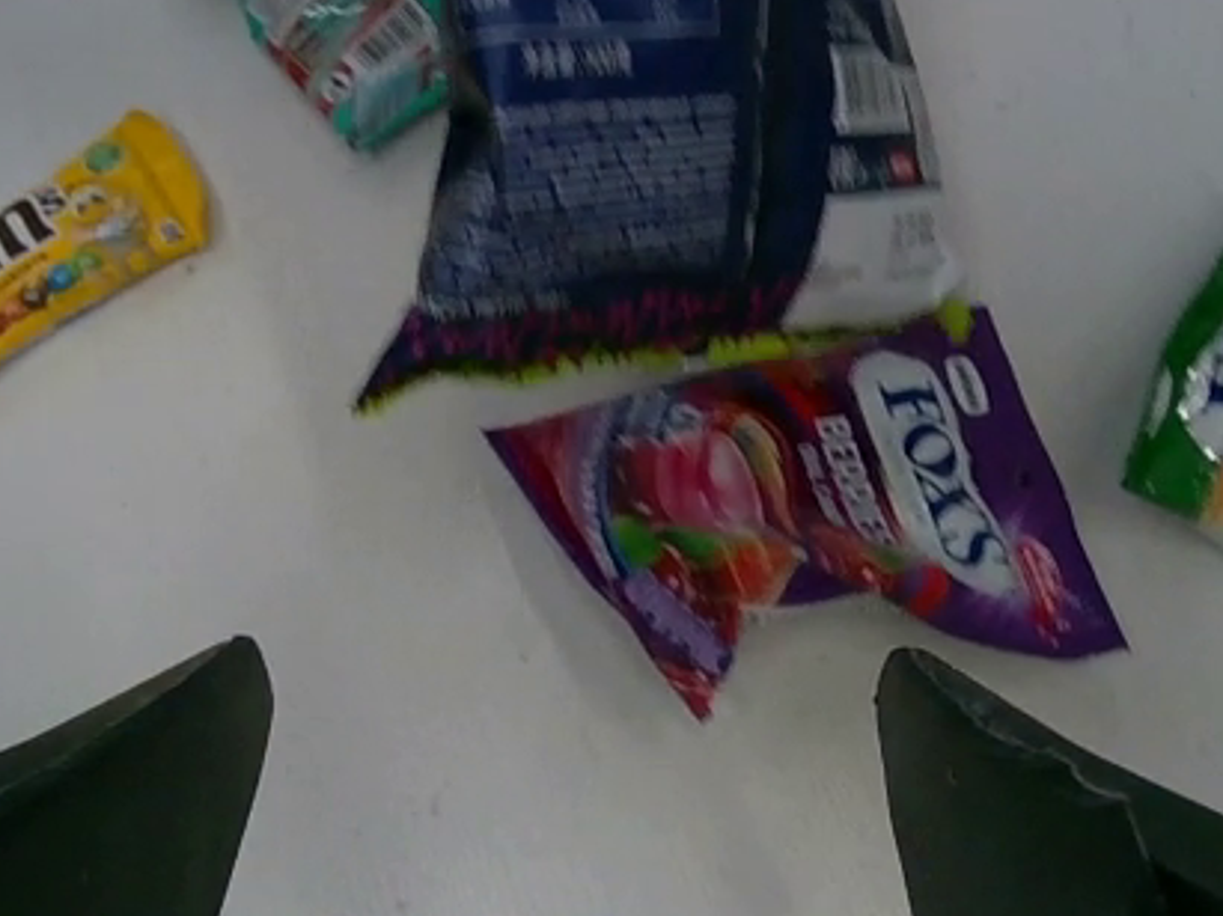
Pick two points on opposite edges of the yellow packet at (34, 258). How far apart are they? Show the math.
True size ≈ 4.9 cm
Edge pixels: (3, 210), (74, 317)
Apparent size = √((74 − 3)² + (317 − 210)²) = 128 px
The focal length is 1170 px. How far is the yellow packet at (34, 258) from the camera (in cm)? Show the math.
Depth = focal length × true size / apparent size = 1170 × 4.9 / 128 = 44.8 cm
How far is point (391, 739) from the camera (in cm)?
39.3
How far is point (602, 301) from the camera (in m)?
0.275
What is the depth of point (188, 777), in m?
0.124
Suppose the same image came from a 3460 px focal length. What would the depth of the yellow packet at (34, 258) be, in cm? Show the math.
Depth = focal length × true size / apparent size = 3460 × 4.9 / 128 = 132.5 cm
